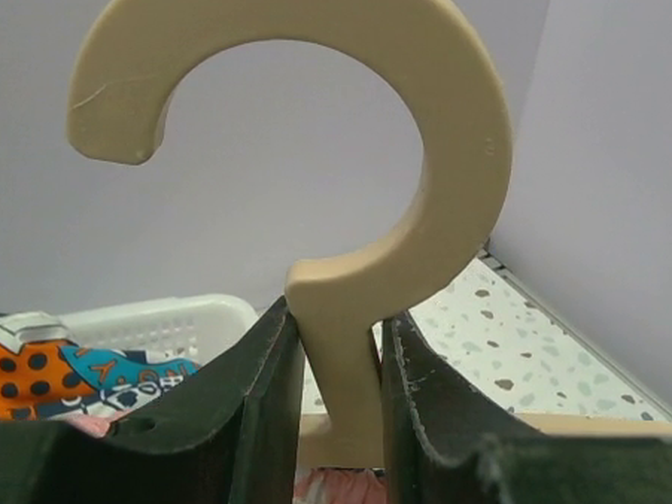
Work out how much farther the spot at pixel 617,109 lies from the camera than the spot at pixel 450,394 does. Answer in a sentence. From the viewpoint, the spot at pixel 617,109 is farther than the spot at pixel 450,394 by approximately 52.3cm.
So how far away from us is the spot at pixel 432,29 in this picture? Answer in a sentence. Measured from the camera, the spot at pixel 432,29 is 9.1cm away.
How far does the spot at pixel 230,339 lie from the point of view of this shot? Answer in a sentence. The estimated depth of the spot at pixel 230,339 from the camera is 51.8cm.
Give the 3D distance separating the spot at pixel 230,339 and the spot at pixel 414,152. Answer in a sentence. In the real scene, the spot at pixel 230,339 and the spot at pixel 414,152 are separated by 31.0cm, point to point.
Which object lies further away from the lens, the spot at pixel 414,152 or the spot at pixel 288,293? Answer in a sentence. Of the pair the spot at pixel 414,152 and the spot at pixel 288,293, the one farther out is the spot at pixel 414,152.
Let me know the depth of the spot at pixel 69,154. Tell me briefly. The depth of the spot at pixel 69,154 is 48.1cm.
Could you tell me how far apart the spot at pixel 450,394 and the spot at pixel 617,109 really are? Answer in a sentence. The direct distance between the spot at pixel 450,394 and the spot at pixel 617,109 works out to 62.6cm.
